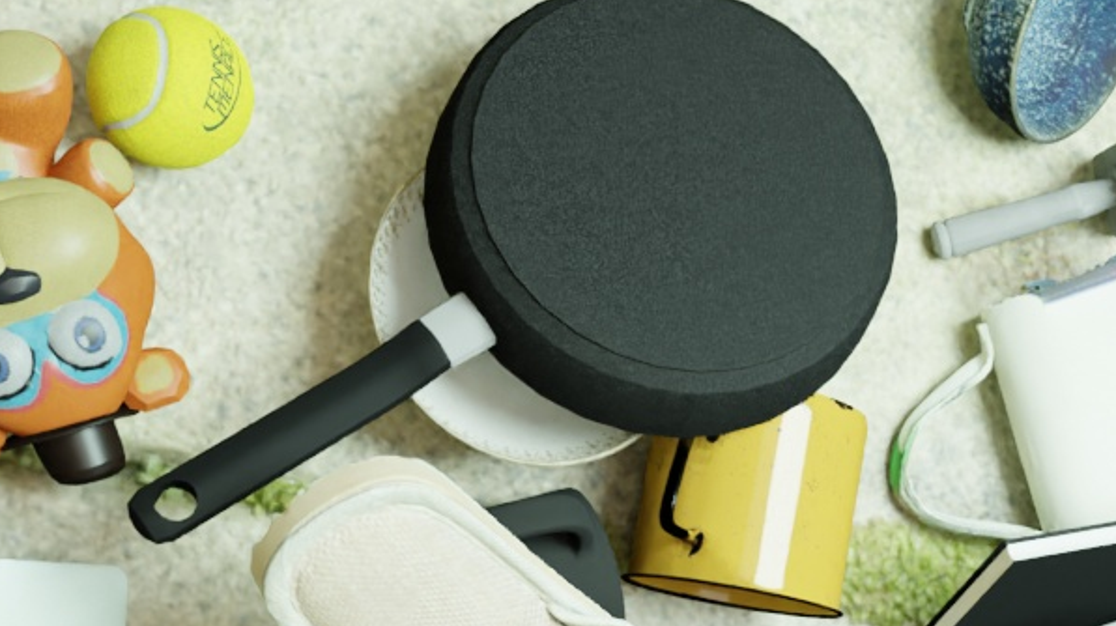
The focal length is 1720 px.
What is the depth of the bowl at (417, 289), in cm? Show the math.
Endpoints: (396, 192), (617, 453)
Real size ≈ 15.0 cm
Apparent size = √((617 − 396)² + (453 − 192)²) = 342 px
Distance from the camera = focal length × real size ÷ apparent size = 1720 × 15.0 ÷ 342 = 75.4 cm
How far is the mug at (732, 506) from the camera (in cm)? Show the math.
Endpoints: (638, 506), (856, 506)
Real size ≈ 9.7 cm
Apparent size = 856 − 638 = 218 px
Distance from the camera = focal length × real size ÷ apparent size = 1720 × 9.7 ÷ 218 = 76.5 cm
